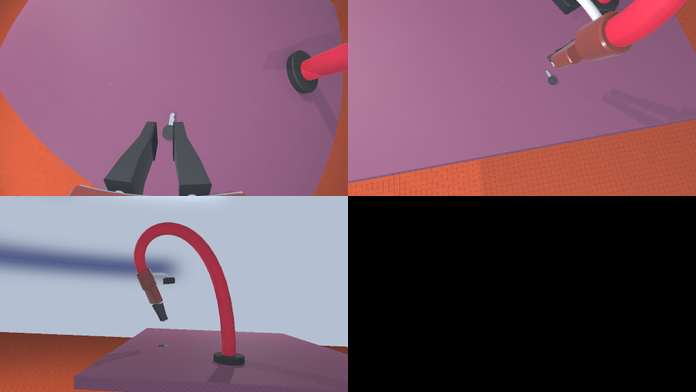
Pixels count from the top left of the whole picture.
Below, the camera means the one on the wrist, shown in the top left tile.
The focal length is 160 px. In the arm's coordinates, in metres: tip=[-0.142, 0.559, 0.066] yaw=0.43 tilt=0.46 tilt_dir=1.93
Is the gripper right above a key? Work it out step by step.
Key: pixel (168, 128)
Going straight down, the gripper lands at: (167, 126)
Error right in the picture ≈ 0.002 m
Error up in the picture ≈ -0.003 m
Picture right, in the arm's axes = (cos(yaw), sin(yaw)) = (cos(0.43), sin(0.43)) = (0.909, 0.417)
Picture up, in the arm's axes = (-sin(yaw), cos(yaw)) = (-0.417, 0.909)
Move = error right × picture right + error up × picture up = 0.002 × (0.909, 0.417) + (-0.003) × (-0.417, 0.909) = (0.003, -0.002) m
New position = tip + move = (-0.142, 0.559) + (0.003, -0.002) = (-0.139, 0.557) m
Distance to move = √(0.003² + (-0.002)²) = 0.004 m
Lined up (within 0.02 m)? 0.004 < 0.02, so yes
